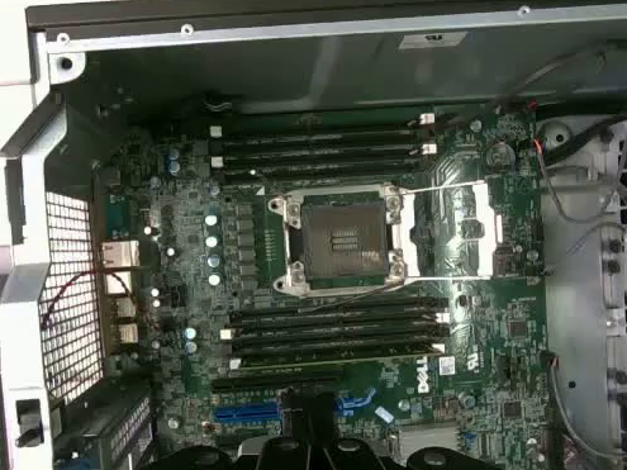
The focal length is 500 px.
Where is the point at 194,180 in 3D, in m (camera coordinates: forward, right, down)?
(0.345, -0.083, -0.038)

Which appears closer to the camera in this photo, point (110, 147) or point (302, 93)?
point (110, 147)

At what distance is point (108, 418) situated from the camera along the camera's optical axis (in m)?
0.257

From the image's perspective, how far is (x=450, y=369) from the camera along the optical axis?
0.356 meters

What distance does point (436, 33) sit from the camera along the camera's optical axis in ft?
0.809

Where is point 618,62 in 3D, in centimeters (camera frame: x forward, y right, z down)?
(29.9, 17.4, -9.8)

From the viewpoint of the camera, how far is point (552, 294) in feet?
1.242

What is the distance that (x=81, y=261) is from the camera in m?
0.279

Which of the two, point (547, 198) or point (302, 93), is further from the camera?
point (547, 198)

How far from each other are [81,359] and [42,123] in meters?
0.130

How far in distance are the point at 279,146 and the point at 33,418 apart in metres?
0.226

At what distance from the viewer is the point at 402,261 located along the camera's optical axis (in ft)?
1.149

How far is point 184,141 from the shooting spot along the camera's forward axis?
0.345 metres

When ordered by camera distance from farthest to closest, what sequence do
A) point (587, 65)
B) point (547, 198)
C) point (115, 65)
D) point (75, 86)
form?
point (547, 198)
point (587, 65)
point (115, 65)
point (75, 86)

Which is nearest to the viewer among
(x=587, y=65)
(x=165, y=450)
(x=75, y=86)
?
(x=75, y=86)

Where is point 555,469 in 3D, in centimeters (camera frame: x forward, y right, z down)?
(36.0, 17.5, 17.0)

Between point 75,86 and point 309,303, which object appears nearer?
point 75,86

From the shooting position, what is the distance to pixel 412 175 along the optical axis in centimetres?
35.7

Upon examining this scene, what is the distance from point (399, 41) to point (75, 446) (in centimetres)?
25.1

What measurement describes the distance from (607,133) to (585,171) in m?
0.031

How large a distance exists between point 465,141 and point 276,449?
0.996 feet

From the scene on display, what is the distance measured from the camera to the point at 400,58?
0.273m

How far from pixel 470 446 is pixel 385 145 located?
8.78 inches
